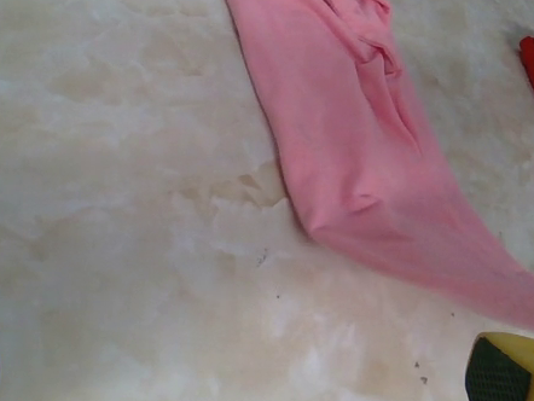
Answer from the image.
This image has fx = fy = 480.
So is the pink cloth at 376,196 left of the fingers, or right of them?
Right, that's it.
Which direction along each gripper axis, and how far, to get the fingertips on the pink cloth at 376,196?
Go 8.7 centimetres right, 6.2 centimetres down and 18.2 centimetres forward.
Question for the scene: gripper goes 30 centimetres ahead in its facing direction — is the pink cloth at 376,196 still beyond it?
no
